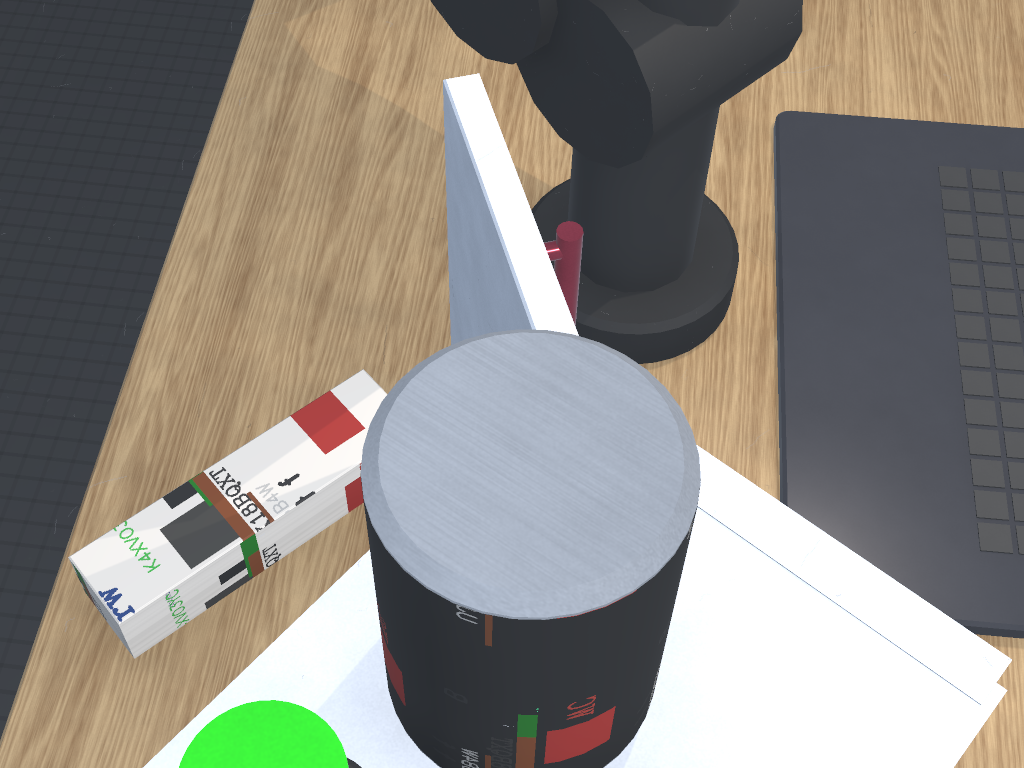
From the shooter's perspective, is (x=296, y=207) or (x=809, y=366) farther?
(x=296, y=207)

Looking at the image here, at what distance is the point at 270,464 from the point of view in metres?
0.710

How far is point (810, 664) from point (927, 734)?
0.036m

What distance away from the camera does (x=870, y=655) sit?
40.6 cm

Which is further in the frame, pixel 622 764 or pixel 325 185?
pixel 325 185

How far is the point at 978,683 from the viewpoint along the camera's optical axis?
401 mm

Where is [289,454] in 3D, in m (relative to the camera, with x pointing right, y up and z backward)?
(-0.110, -0.035, -0.714)

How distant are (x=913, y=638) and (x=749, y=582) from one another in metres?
0.048

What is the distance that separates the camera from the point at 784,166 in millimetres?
869

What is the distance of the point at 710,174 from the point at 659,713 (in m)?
0.538

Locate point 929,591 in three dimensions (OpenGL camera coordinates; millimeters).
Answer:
(203, -101, -705)

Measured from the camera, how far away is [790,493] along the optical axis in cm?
73.6

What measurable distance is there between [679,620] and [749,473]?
354 mm

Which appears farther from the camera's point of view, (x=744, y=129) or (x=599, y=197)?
(x=744, y=129)

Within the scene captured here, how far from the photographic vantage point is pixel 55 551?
1.464 meters

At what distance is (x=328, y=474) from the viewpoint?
707mm

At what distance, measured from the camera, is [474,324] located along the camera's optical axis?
0.590 m
